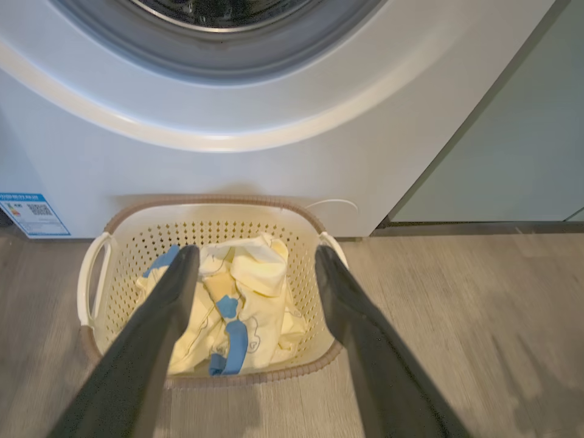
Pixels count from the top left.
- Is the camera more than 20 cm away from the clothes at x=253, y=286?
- yes
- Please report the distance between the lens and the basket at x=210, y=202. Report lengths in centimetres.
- 41.1 cm
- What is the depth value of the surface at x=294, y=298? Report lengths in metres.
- 0.434 m
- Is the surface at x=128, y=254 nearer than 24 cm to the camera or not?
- no
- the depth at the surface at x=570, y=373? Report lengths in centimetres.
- 54.9 cm
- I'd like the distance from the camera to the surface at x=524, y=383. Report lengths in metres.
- 0.516 m
